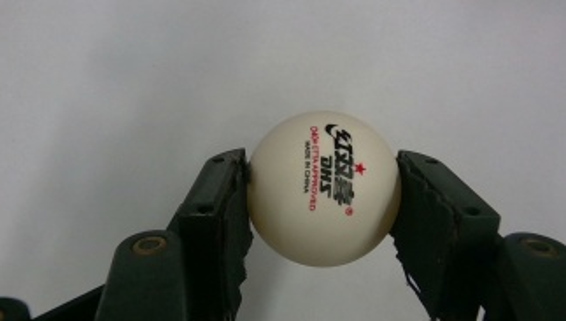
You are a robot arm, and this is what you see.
- Please tell me the depth of the point at (311, 164) as seen from the camera. (in centimetres)
- ~8.3 cm.
- Compute the depth of the white table tennis ball seen at (323, 188) in camera coordinates. (in centimetres)
- ~8.1 cm.
- For this image, determine the depth of the point at (311, 32). (in centimetres)
- ~18.8 cm.
- Need depth of the point at (433, 25) from the camera. (in centimetres)
- ~19.1 cm.
